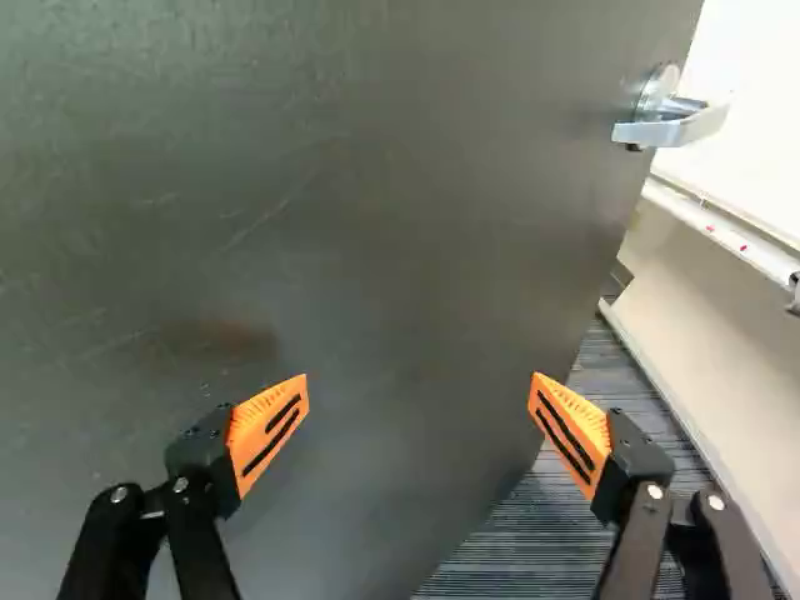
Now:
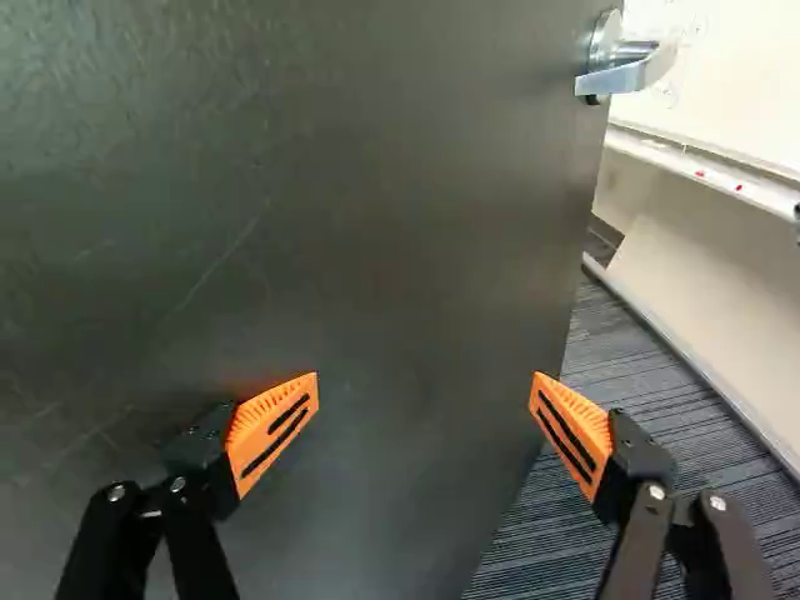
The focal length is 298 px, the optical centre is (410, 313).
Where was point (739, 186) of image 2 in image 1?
[744, 247]
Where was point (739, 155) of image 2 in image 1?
[749, 217]
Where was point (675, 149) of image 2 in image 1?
[693, 201]
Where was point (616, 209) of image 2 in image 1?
[631, 250]
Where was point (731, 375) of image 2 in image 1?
[710, 431]
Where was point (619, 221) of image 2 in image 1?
[631, 262]
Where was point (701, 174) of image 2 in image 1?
[711, 229]
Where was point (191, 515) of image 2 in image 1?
on the gripper
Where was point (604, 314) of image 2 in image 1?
[599, 350]
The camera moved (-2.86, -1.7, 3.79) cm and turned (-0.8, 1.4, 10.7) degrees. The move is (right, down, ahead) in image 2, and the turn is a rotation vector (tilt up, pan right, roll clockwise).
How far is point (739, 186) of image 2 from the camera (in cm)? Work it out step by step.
Match in image 1: (744, 247)
Lens distortion: too large to triangulate
Depth by eye ≈ 66.4 cm
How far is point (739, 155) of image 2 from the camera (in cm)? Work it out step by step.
Match in image 1: (749, 217)
Lens distortion: too large to triangulate
Depth by eye ≈ 67.1 cm
